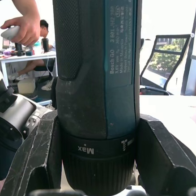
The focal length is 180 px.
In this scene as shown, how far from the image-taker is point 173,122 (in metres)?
0.491

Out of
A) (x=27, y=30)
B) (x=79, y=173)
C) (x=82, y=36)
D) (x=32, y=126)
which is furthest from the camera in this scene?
(x=27, y=30)

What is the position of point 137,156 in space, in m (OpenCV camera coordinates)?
(0.019, 0.028, 0.086)

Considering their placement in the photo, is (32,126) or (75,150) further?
(32,126)

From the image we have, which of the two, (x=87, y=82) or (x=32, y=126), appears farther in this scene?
(x=32, y=126)

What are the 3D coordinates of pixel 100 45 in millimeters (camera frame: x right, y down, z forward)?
(1, -18, 62)

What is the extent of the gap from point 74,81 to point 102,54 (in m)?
0.015

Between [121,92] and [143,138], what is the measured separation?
0.081ft

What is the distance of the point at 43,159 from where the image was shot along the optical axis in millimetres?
58

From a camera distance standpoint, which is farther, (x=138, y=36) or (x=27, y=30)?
(x=27, y=30)

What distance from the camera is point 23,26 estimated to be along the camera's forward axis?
0.507m

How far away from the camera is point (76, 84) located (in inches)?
2.67

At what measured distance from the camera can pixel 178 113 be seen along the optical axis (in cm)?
55.0

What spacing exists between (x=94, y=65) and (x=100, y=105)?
1.6cm

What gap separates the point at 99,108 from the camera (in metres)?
0.069

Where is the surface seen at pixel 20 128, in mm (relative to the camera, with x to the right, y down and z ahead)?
(-115, 46, 254)

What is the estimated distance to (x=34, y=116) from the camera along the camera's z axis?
26.3 cm

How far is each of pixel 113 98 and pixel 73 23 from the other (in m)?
0.032

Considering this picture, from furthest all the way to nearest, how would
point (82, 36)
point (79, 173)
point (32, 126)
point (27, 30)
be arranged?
point (27, 30) > point (32, 126) > point (79, 173) > point (82, 36)

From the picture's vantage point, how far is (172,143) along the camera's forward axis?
0.217 feet

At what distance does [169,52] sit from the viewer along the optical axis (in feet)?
4.591

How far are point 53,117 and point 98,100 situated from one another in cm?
2.6

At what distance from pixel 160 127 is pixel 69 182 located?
5.5 centimetres
